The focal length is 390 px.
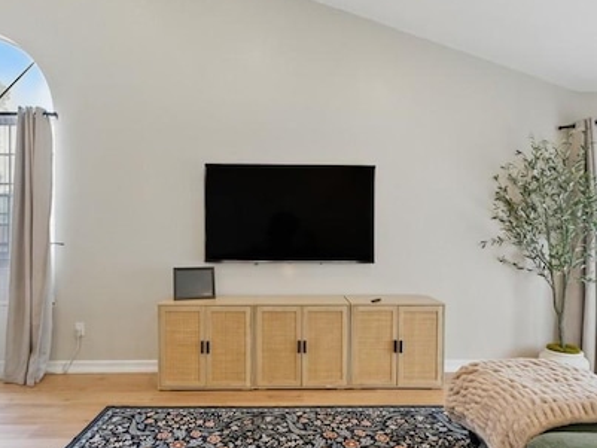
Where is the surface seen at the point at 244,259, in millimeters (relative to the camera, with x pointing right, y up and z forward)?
(-481, -330, 3522)

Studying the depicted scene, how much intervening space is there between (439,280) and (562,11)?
2251 mm

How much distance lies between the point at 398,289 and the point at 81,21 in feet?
12.2

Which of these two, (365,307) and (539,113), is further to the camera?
(539,113)

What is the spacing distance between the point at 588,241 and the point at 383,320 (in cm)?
194

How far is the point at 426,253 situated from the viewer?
3672 mm

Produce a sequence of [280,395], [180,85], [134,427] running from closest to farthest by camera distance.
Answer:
[134,427]
[280,395]
[180,85]

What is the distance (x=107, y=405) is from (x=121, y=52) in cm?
297

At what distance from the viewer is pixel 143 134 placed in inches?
142

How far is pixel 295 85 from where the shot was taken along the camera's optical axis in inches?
145

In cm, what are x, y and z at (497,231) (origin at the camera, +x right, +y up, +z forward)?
(187, -8, 370)

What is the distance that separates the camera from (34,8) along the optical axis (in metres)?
3.59

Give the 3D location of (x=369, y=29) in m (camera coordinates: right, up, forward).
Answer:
(0.65, 1.76, 3.73)

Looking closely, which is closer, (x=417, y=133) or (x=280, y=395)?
(x=280, y=395)

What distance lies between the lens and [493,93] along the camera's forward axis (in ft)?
12.4

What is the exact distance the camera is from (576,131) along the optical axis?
3642 mm

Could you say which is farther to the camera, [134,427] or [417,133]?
[417,133]

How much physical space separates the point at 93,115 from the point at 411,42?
296cm

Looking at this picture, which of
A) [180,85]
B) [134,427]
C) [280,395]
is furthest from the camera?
[180,85]

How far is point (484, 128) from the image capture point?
376 cm

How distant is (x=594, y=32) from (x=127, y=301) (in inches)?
171

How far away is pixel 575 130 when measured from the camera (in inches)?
144

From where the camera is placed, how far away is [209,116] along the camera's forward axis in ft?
11.9
